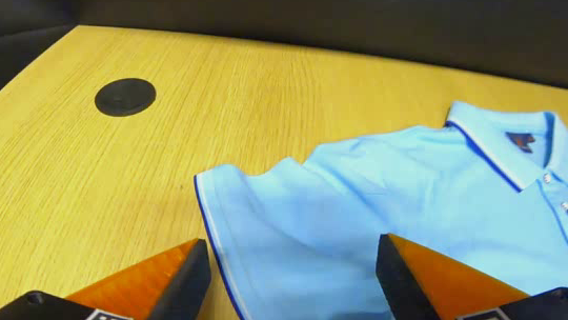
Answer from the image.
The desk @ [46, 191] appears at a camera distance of 7.4 in.
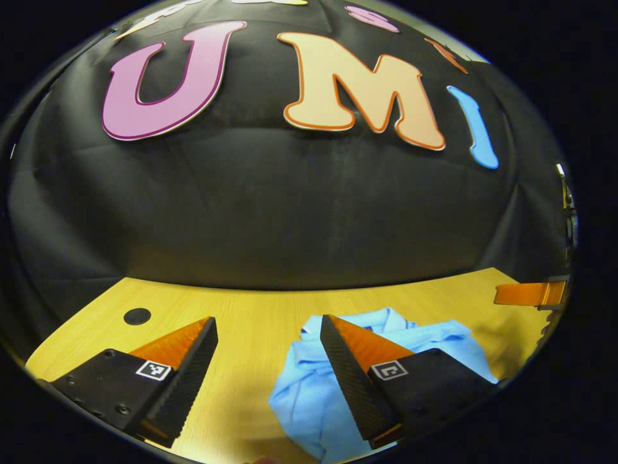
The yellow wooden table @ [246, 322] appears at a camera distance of 12.0 in.
